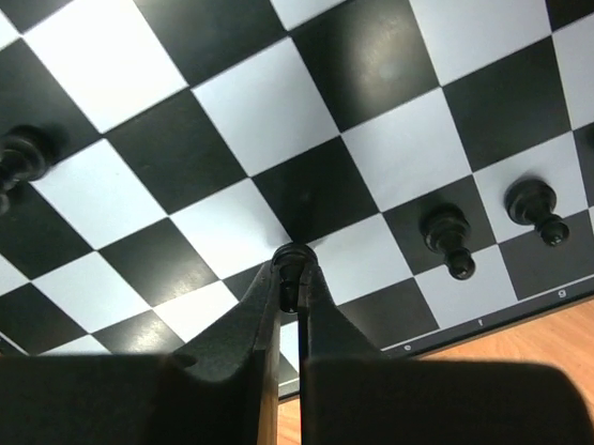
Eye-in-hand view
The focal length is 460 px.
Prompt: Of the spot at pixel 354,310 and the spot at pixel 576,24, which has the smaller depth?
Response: The spot at pixel 576,24

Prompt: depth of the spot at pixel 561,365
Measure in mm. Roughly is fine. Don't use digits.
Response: Two hundred twenty-two millimetres

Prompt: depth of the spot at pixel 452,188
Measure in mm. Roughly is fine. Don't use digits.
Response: One hundred forty-seven millimetres

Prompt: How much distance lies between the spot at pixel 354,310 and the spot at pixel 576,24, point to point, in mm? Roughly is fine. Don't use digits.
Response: One hundred seventeen millimetres

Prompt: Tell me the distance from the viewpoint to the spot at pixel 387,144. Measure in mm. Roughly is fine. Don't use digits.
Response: One hundred thirty-nine millimetres

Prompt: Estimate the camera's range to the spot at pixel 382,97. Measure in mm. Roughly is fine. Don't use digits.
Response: One hundred thirty millimetres

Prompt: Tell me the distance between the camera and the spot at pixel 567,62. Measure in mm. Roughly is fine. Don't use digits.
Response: One hundred twenty-four millimetres

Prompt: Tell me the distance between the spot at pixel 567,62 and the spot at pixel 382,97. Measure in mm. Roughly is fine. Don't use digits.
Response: Fifty-two millimetres

